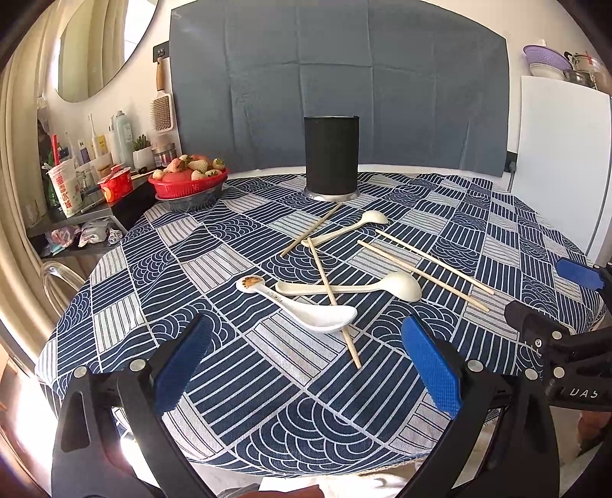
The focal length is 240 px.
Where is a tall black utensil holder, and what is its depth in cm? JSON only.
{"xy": [332, 137], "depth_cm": 37.8}
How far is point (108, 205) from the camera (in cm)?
35.3
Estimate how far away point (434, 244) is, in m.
0.30
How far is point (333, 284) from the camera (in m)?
0.25
